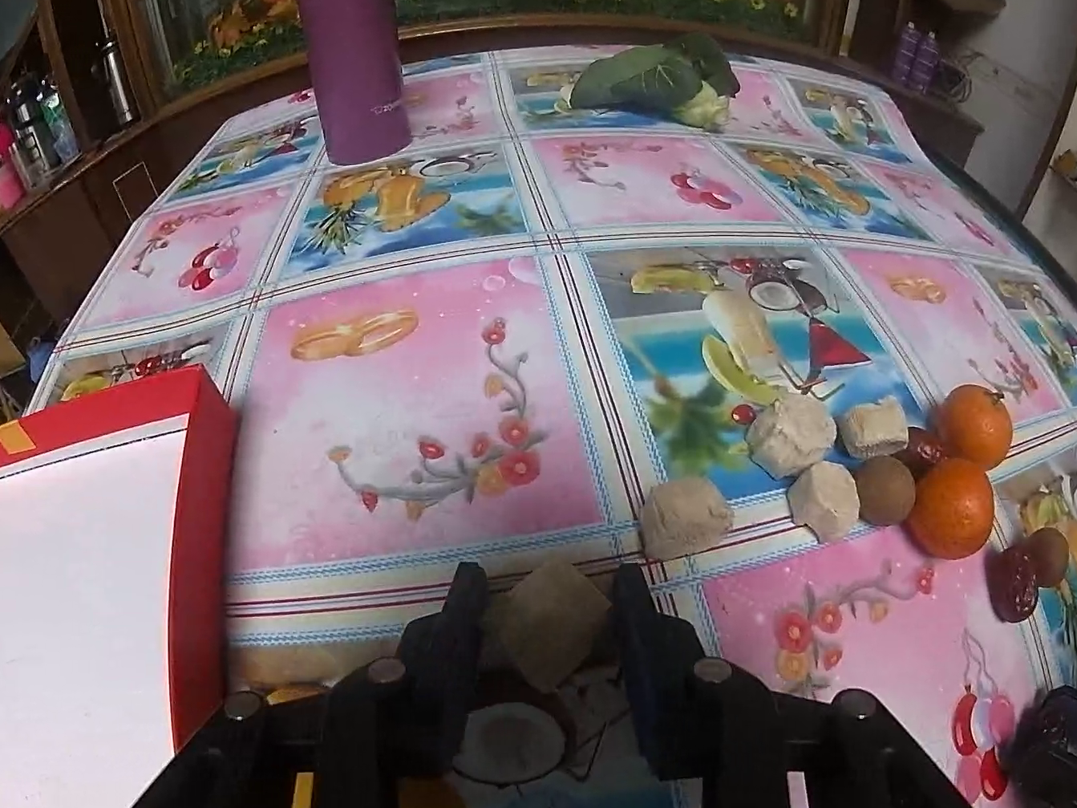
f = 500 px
Input: Need depth of the red tray from the camera.
Output: 5.1 inches
Input: Please check if the beige chunk's width goes beyond 2 inches. Yes or no?
Output: No
Input: Is the leafy green vegetable nearer to the camera than the beige chunk, or the other way round?
Output: The beige chunk
Input: Please compute the straight-line distance between the red tray near (x=212, y=468) and the leafy green vegetable near (x=652, y=79).
Output: 15.2 inches
